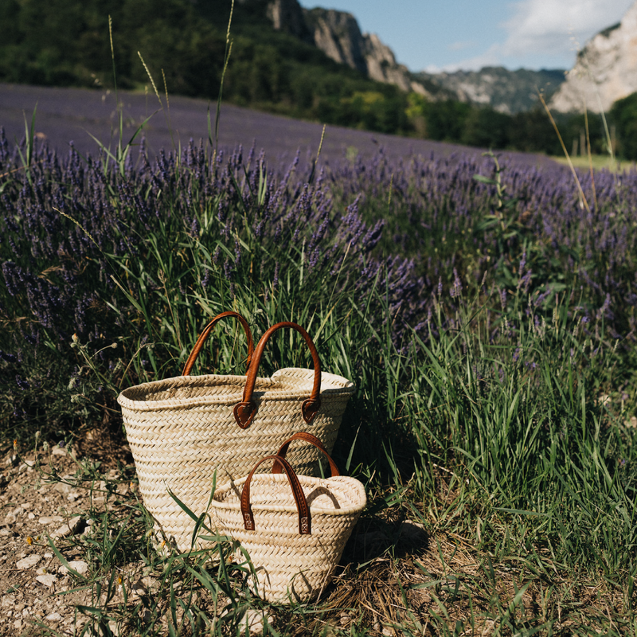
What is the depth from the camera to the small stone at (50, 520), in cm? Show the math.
Edge pixels: (38, 521), (63, 519)
Real size across the view ≈ 8.0 cm
Size in pixels = √((63 − 38)² + (521 − 519)²) = 25 px
Focal length ≈ 510 px
Depth = focal length × real size / size in pixels = 510 × 8.0 / 25 = 163.2 cm
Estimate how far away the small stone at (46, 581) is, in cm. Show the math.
Edge pixels: (38, 574), (53, 584)
Real size across the view ≈ 5.1 cm
Size in pixels = √((53 − 38)² + (584 − 574)²) = 18 px
Depth = focal length × real size / size in pixels = 510 × 5.1 / 18 = 144.5 cm
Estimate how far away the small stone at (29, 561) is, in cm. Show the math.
Edge pixels: (16, 568), (41, 556)
Real size across the view ≈ 7.7 cm
Size in pixels = √((41 − 16)² + (568 − 556)²) = 28 px
Depth = focal length × real size / size in pixels = 510 × 7.7 / 28 = 140.2 cm
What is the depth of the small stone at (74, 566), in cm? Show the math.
Edge pixels: (59, 567), (87, 569)
Real size across the view ≈ 8.0 cm
Size in pixels = √((87 − 59)² + (569 − 567)²) = 28 px
Depth = focal length × real size / size in pixels = 510 × 8.0 / 28 = 145.7 cm
